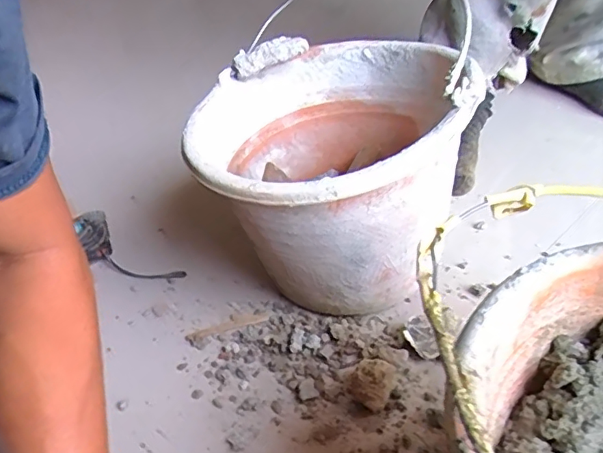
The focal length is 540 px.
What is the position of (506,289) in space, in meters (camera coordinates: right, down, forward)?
(0.112, 0.035, 0.294)

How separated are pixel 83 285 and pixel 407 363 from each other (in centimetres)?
29.5

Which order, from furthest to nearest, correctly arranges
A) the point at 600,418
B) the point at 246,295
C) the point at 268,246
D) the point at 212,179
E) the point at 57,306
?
the point at 246,295, the point at 268,246, the point at 212,179, the point at 57,306, the point at 600,418

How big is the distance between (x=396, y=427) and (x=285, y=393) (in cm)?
10.0

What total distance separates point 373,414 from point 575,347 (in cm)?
18.9

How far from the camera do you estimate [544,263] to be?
0.306 meters

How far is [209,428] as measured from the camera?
1.501 ft

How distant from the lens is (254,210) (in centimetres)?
43.8

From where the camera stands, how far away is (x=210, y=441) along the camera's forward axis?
0.447m

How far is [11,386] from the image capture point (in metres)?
0.312

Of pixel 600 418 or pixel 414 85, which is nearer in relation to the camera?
pixel 600 418

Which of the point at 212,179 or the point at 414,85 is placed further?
the point at 414,85

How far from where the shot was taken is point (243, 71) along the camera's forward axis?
1.764 ft

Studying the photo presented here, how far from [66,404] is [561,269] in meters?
0.301

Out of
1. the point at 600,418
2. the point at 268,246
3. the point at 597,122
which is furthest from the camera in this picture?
the point at 597,122

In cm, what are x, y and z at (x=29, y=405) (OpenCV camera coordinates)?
(-15.8, 10.4, 31.3)

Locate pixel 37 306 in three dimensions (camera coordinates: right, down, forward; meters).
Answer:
(-0.152, 0.046, 0.311)

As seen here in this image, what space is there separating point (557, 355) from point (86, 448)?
289mm

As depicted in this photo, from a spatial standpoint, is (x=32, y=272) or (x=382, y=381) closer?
(x=32, y=272)

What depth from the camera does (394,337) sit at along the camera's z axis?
0.514 meters

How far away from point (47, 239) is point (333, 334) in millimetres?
285

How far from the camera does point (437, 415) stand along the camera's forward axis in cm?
44.1

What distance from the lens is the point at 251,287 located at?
1.940 ft
